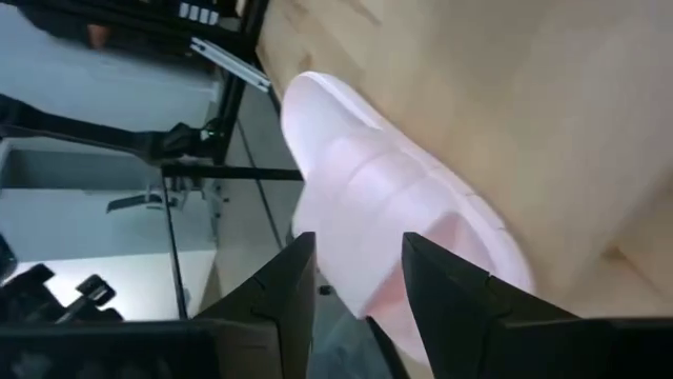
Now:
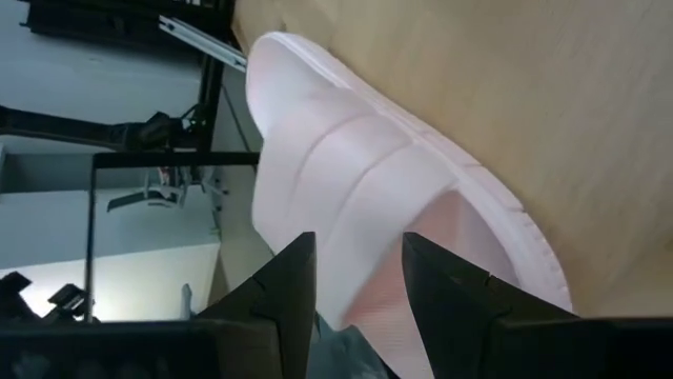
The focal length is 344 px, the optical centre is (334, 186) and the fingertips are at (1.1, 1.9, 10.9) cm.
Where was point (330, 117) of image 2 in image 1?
[365, 152]
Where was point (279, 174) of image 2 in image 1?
[322, 196]
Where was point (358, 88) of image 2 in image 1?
[385, 129]
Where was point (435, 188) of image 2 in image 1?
[442, 210]
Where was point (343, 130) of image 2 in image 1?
[375, 163]
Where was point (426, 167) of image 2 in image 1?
[438, 194]
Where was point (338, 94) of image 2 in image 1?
[369, 132]
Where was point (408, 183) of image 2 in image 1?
[422, 206]
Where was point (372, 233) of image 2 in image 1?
[392, 242]
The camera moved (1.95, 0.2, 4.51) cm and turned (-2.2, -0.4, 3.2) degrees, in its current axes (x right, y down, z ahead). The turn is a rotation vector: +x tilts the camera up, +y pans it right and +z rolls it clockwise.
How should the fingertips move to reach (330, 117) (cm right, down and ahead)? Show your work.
Match in image 1: (365, 152)
Lens distortion: small
Corrected for the turn = (365, 152) rotated by (2.2, 0.4, -3.2) degrees = (365, 137)
Shift in x = 365 − 330 = 35 px
Pixels from centre = 365 − 334 = 31 px
Depth = (focal length × move right − pixels from centre × move ahead) / shift = (344 × 1.95 − 31 × 4.51) / 35 = (670.8 − 139.81) / 35 = 530.99 / 35 = 15.2 cm
Right of the camera = (x − centre x) × depth / focal length = (330 − 334) × 15.2 / 344 = -0.2 cm
Down from the camera = (y − centre y) × depth / focal length = (117 − 186) × 15.2 / 344 = -3.0 cm
From the fingertips = (right, down, depth) − fingertips = (-0.2, -3.0, 15.2) − (1.1, 1.9, 10.9) = (-1.3, -4.9, 4.3) cm
Between the fingers? no
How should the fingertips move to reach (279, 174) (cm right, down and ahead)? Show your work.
Match in image 1: (322, 196)
Lens distortion: small
Corrected for the turn = (322, 196) rotated by (2.2, 0.4, -3.2) degrees = (325, 183)
Shift in x = 325 − 279 = 46 px
Pixels from centre = 325 − 334 = -9 px
Depth = (focal length × move right − pixels from centre × move ahead) / shift = (344 × 1.95 − (-9) × 4.51) / 46 = (670.8 − (-40.59)) / 46 = 711.39 / 46 = 15.5 cm
Right of the camera = (x − centre x) × depth / focal length = (279 − 334) × 15.5 / 344 = -2.5 cm
Down from the camera = (y − centre y) × depth / focal length = (174 − 186) × 15.5 / 344 = -0.5 cm
From the fingertips = (right, down, depth) − fingertips = (-2.5, -0.5, 15.5) − (1.1, 1.9, 10.9) = (-3.6, -2.4, 4.6) cm
Between the fingers? no
